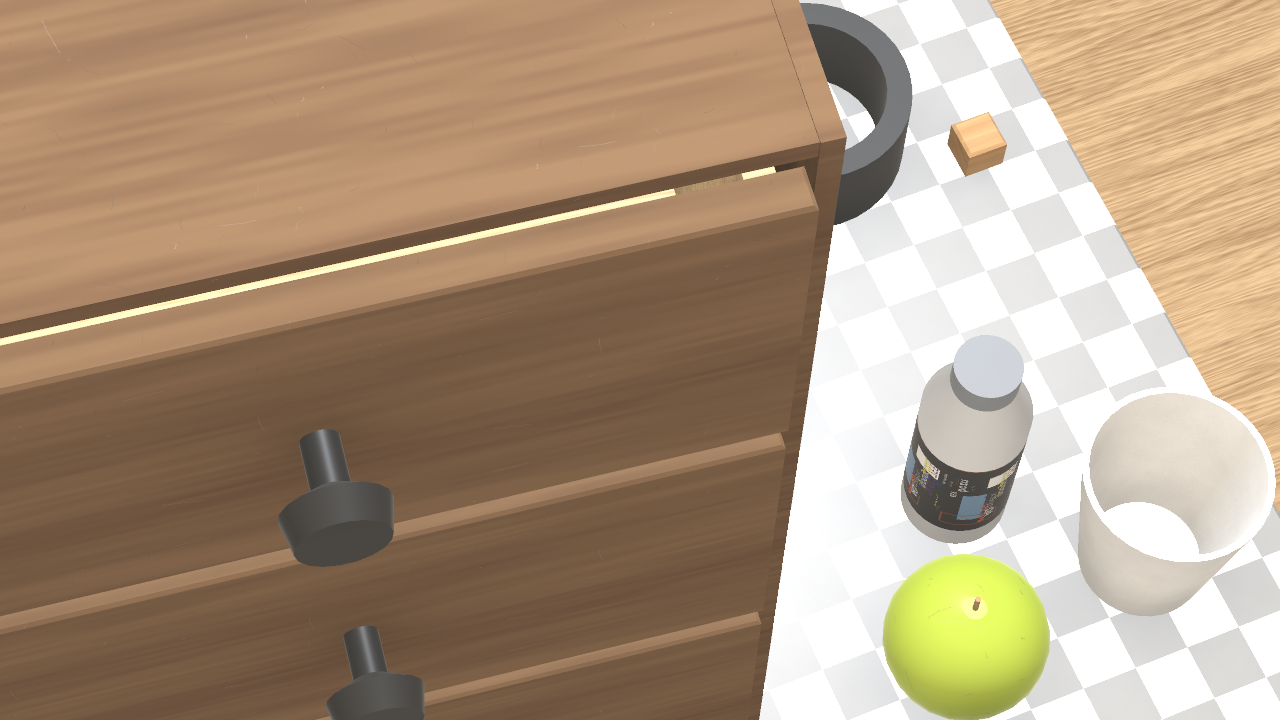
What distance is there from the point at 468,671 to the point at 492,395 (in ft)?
0.58

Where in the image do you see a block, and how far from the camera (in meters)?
(977, 144), 1.340 meters

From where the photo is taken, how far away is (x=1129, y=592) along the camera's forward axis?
1.22m

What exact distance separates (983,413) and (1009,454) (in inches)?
1.22

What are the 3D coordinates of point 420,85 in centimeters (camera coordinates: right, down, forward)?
(-5.0, -6.2, 62.2)

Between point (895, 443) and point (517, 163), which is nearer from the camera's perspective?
point (517, 163)

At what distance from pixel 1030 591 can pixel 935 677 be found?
0.06 m

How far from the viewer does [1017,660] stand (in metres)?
1.18

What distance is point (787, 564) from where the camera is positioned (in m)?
1.26

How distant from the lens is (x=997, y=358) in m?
1.16

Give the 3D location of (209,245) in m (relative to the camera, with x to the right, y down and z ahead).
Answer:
(-0.095, -0.025, 0.603)

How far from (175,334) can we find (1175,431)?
2.324 feet

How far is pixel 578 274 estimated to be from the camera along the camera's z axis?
616 millimetres

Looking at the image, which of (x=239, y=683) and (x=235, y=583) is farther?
(x=239, y=683)

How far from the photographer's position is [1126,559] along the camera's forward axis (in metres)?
1.18

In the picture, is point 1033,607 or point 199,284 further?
point 1033,607

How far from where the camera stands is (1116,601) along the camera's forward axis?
1240 millimetres

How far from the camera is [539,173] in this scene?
2.008ft
